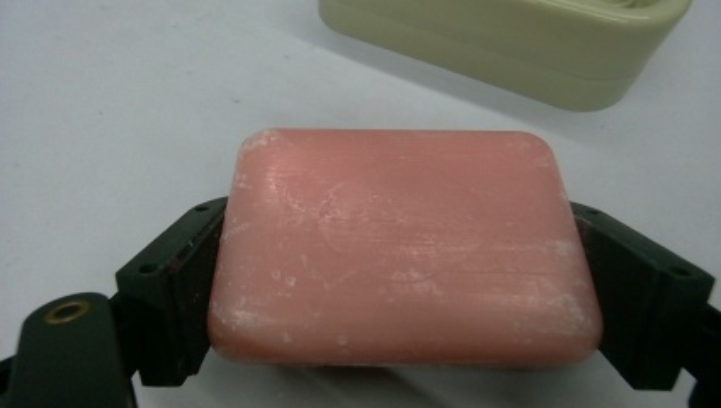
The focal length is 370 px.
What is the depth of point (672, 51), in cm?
13.8
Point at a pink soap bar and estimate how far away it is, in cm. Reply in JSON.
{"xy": [402, 259], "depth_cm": 6.8}
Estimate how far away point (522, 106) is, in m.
0.128
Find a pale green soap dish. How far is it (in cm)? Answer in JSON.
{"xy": [562, 50], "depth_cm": 11.1}
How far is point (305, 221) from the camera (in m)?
0.072
